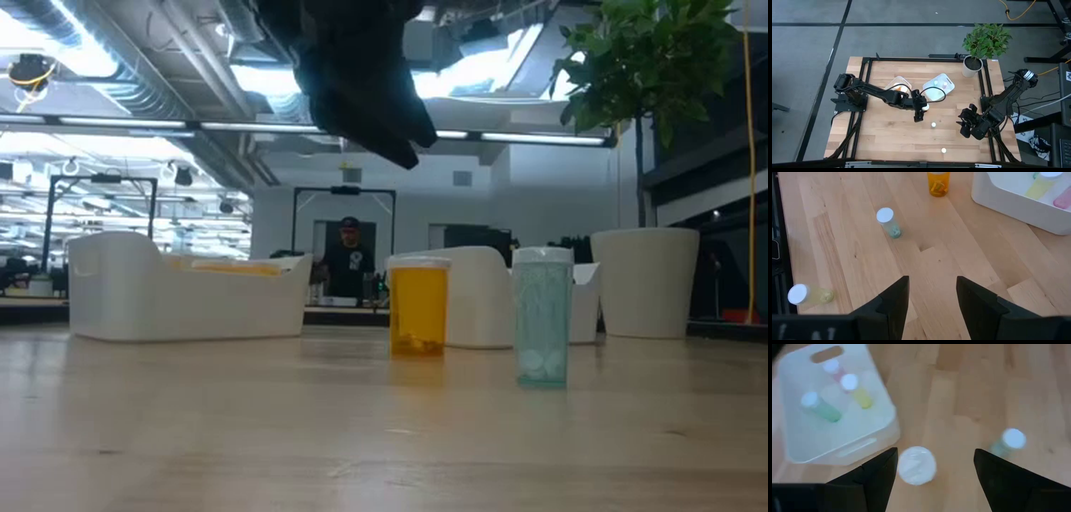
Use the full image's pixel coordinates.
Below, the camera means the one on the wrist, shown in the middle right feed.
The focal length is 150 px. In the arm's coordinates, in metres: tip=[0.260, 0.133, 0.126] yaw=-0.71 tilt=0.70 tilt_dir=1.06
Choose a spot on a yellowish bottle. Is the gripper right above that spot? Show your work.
Yellowish bottle: at (810, 294)
Where the gripper would land: (941, 295)
Gap right in the image ≈ -0.179 m
Gap up in the image ≈ -0.002 m
Image right, in the arm's axes = (cos(yaw), sin(yaw)) = (cos(-0.71), sin(-0.71)) = (0.758, -0.652)
Image up, in the arm's axes = (-sin(yaw), cos(yaw)) = (0.652, 0.758)
Move = gap right * image right + gap up * image up = -0.179 * (0.758, -0.652) + (-0.002) * (0.652, 0.758) = (-0.137, 0.115) m
Goal = tip + move = (0.260, 0.133) + (-0.137, 0.115) = (0.123, 0.248) m
Distance to move = sqrt((-0.137)^2 + 0.115^2) = 0.179 m
Lined up (within 0.02 m)? 0.179 >= 0.02, so no
